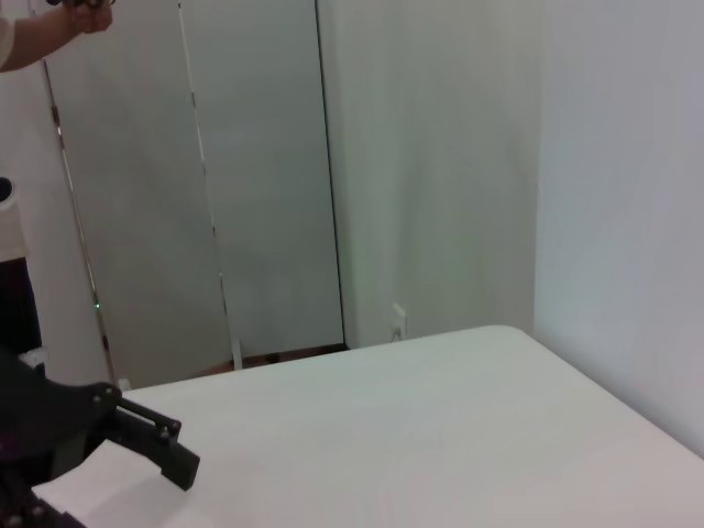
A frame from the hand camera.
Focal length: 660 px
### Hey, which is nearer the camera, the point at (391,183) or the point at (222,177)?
point at (391,183)

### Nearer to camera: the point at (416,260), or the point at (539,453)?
point at (539,453)

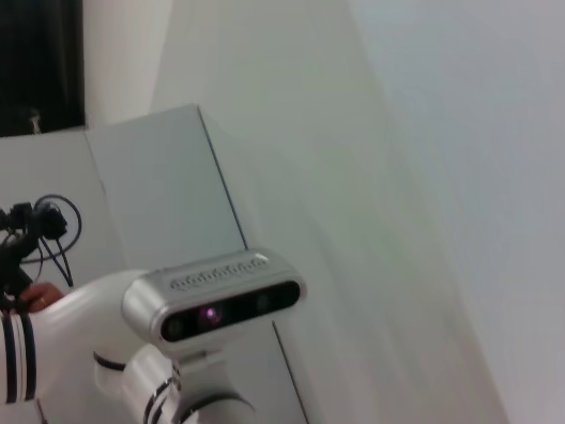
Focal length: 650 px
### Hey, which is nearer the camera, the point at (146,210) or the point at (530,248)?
point at (530,248)

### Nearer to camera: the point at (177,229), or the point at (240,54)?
point at (240,54)

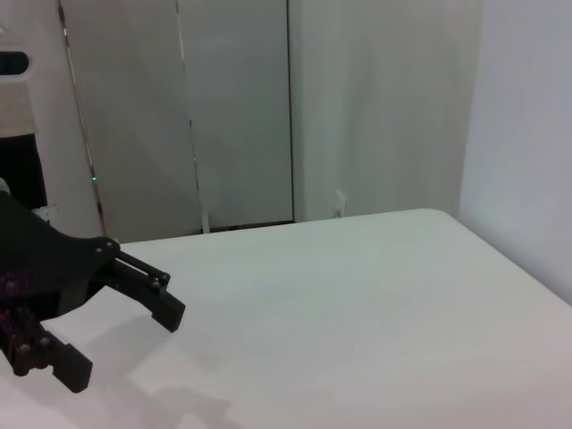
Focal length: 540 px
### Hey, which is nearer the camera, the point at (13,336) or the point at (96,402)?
point at (13,336)

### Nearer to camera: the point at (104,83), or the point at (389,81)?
point at (389,81)

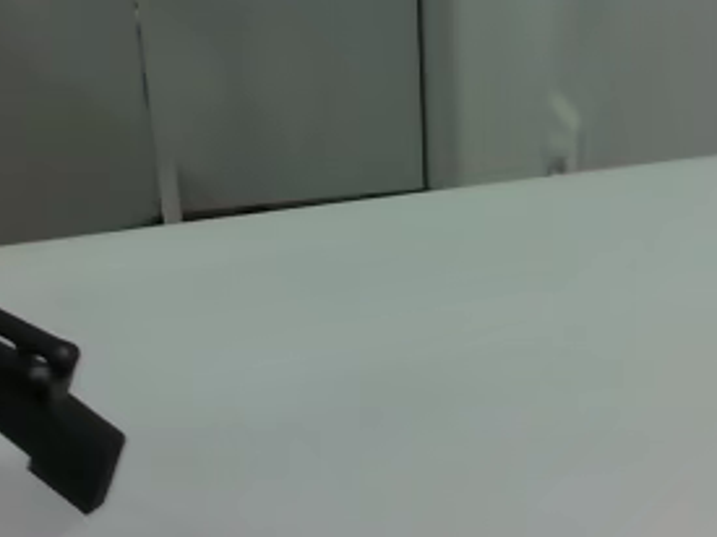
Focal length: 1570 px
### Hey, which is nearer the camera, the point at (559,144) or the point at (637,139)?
point at (637,139)

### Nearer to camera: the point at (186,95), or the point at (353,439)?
point at (353,439)

